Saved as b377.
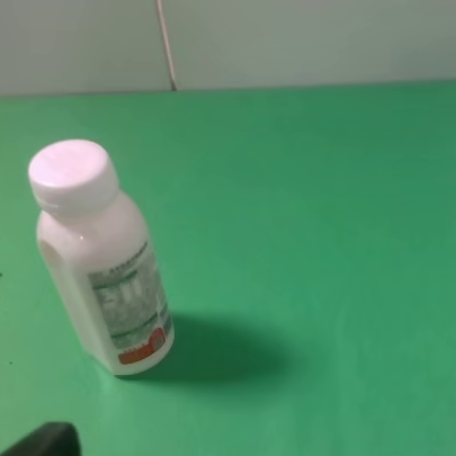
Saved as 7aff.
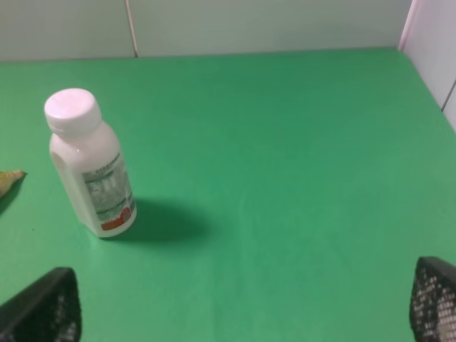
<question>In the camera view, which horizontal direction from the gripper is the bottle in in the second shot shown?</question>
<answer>Left.</answer>
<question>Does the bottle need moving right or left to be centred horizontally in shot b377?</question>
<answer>Right.</answer>
